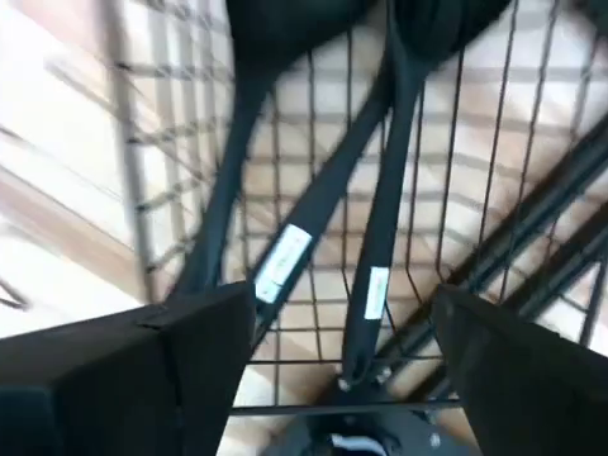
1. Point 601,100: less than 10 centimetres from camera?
nope
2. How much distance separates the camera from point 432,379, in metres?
0.334 metres
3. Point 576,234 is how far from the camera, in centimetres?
29.8 centimetres
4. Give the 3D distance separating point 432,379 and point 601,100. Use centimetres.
23.9 centimetres
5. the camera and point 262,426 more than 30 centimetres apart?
yep
